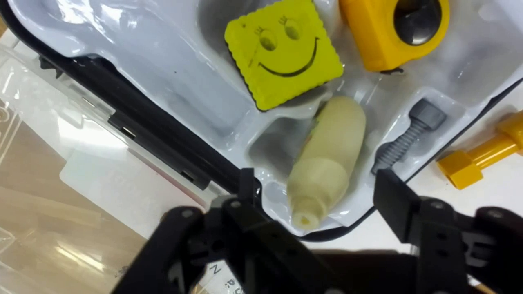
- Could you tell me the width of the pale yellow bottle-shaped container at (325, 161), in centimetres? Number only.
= 2.9
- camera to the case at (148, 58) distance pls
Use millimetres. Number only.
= 179
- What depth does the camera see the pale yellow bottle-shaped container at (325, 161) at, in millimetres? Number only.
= 157
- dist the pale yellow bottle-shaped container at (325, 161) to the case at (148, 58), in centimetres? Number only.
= 12.0
